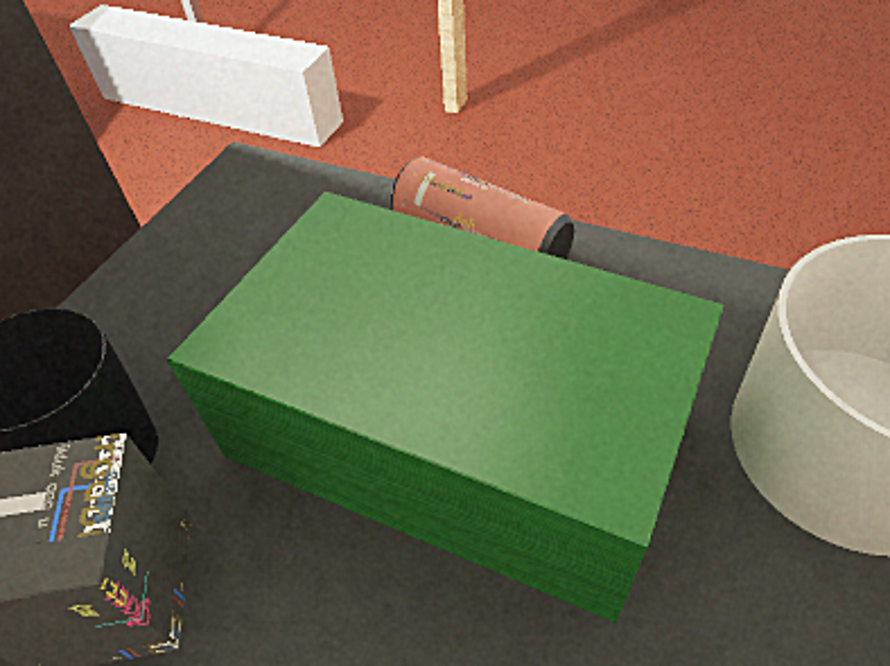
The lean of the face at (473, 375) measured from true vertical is 90 deg.
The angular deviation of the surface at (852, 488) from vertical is 2 deg.
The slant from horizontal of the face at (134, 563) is 90 deg.
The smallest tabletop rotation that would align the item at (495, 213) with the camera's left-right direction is 36 deg.
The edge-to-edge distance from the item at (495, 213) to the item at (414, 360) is 2 in.
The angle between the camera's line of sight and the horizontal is 48 deg.
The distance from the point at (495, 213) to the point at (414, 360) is 7 in.
